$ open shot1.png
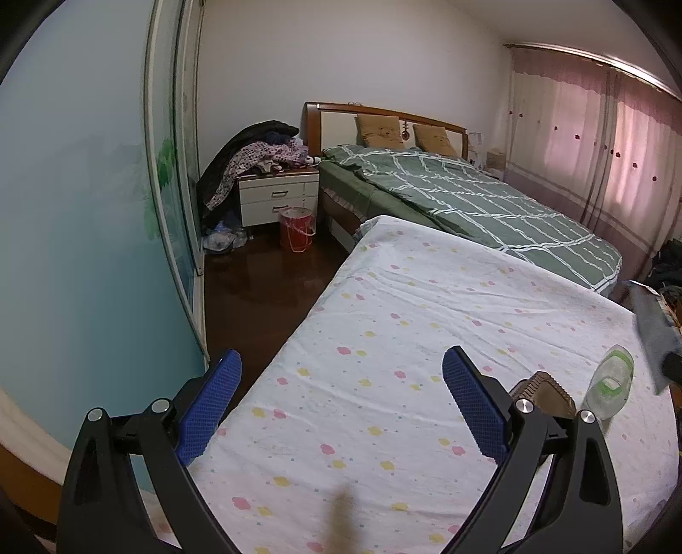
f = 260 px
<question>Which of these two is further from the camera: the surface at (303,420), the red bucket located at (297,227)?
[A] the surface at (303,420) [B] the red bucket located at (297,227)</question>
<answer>[B] the red bucket located at (297,227)</answer>
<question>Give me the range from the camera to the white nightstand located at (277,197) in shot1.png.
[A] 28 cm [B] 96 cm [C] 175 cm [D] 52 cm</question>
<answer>[C] 175 cm</answer>
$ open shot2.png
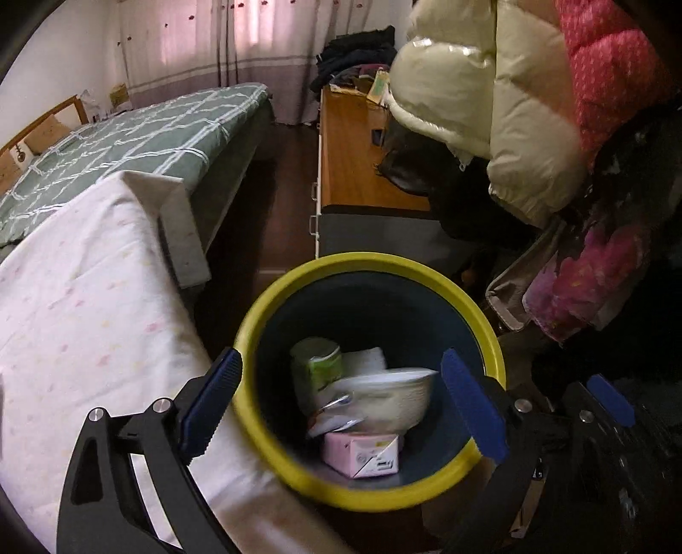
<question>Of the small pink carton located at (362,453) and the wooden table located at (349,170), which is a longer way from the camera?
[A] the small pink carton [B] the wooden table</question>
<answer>[B] the wooden table</answer>
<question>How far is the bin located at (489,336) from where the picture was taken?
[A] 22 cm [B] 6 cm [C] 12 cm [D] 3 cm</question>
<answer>[A] 22 cm</answer>
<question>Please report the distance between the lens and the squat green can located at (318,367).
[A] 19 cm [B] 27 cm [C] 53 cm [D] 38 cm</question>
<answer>[B] 27 cm</answer>
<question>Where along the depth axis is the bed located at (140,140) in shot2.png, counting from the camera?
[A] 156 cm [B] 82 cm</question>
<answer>[B] 82 cm</answer>
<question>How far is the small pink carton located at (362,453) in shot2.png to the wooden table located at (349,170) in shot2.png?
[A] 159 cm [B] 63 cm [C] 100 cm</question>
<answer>[B] 63 cm</answer>
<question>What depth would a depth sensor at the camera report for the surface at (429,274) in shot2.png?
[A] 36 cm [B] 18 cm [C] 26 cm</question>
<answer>[C] 26 cm</answer>
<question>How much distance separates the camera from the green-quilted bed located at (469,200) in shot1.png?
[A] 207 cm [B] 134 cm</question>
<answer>[B] 134 cm</answer>
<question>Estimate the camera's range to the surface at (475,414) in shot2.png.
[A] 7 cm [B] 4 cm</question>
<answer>[A] 7 cm</answer>
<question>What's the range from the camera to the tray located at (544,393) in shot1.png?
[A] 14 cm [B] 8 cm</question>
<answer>[A] 14 cm</answer>
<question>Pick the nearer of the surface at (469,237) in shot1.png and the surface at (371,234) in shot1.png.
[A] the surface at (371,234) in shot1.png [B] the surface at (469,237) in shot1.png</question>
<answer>[A] the surface at (371,234) in shot1.png</answer>
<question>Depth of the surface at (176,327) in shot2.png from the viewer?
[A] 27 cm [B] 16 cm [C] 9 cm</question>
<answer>[B] 16 cm</answer>
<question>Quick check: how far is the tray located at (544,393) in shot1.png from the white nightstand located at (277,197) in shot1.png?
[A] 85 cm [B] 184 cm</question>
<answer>[B] 184 cm</answer>
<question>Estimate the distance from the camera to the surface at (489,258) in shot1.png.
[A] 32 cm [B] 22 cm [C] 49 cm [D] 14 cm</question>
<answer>[A] 32 cm</answer>
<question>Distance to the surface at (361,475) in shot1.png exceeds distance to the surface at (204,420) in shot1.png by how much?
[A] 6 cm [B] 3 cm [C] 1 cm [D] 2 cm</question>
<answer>[A] 6 cm</answer>
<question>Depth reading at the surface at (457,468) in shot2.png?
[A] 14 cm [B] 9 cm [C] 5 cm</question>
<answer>[A] 14 cm</answer>
